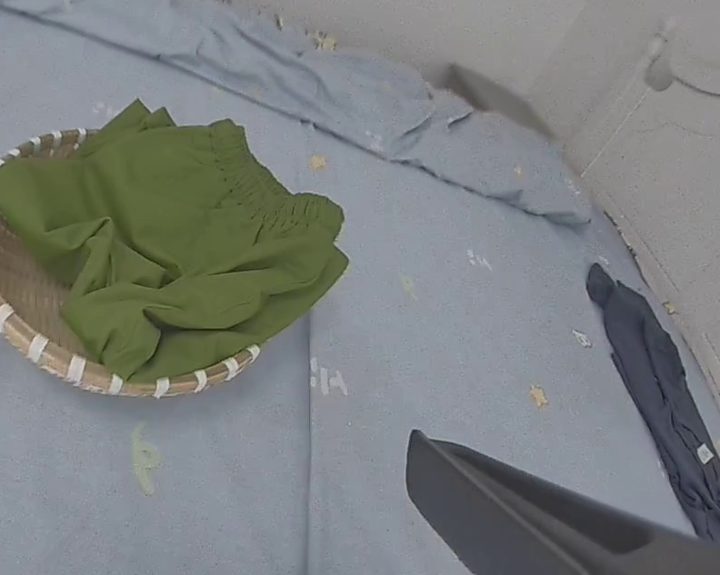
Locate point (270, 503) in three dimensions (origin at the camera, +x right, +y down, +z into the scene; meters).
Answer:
(-0.060, 0.168, 0.352)

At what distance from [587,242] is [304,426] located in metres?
0.991

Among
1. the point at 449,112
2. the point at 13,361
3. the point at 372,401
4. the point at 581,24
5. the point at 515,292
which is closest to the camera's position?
the point at 13,361

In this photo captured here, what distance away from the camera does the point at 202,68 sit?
0.725 m

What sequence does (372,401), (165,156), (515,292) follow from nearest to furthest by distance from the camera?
(165,156), (372,401), (515,292)

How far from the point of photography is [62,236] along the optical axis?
290 millimetres

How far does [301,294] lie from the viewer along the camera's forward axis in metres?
0.391

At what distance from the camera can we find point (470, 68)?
6.214ft

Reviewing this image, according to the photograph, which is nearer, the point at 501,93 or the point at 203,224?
the point at 203,224

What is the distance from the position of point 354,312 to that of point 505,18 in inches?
68.64

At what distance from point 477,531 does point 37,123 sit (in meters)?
0.591

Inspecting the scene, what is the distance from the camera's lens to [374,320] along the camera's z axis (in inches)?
21.97

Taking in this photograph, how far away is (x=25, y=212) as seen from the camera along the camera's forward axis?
274 millimetres

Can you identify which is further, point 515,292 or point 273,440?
point 515,292

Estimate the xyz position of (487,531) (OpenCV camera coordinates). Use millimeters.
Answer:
(25, 44, 85)

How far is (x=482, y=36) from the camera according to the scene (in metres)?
1.801

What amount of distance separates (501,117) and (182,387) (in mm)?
1196

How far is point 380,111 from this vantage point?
0.882 metres

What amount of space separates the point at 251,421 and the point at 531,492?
0.334 meters

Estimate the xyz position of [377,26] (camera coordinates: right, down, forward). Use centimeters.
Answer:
(11.7, -99.2, 169.9)

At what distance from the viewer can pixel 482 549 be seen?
0.283 feet

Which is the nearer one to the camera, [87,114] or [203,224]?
[203,224]

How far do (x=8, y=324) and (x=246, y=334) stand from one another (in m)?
0.166
